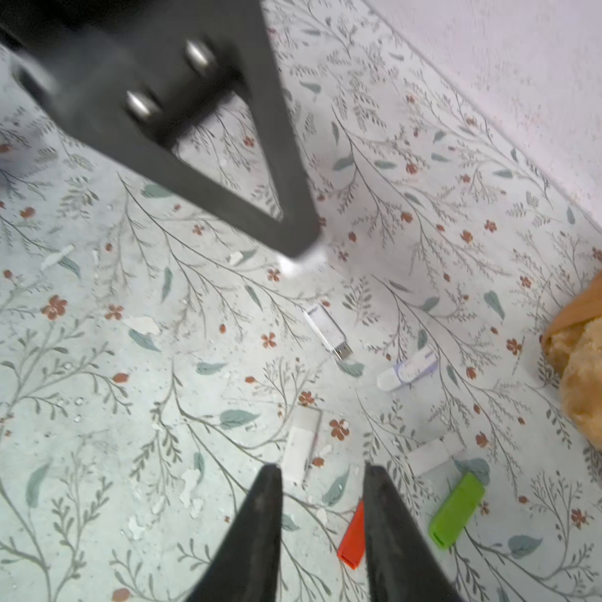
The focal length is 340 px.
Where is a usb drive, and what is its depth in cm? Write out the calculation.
Location: (321, 322)
Edges: (310, 307), (346, 357)
Apparent size = sqrt((346 - 310)^2 + (357 - 307)^2) = 62 px
Physical size ≈ 5.5 cm
Distance from the camera = focal length * physical size / apparent size = 340 * 5.5 / 62 = 30.2 cm
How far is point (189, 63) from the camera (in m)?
0.09
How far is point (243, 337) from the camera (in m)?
0.30
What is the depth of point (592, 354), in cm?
24.7
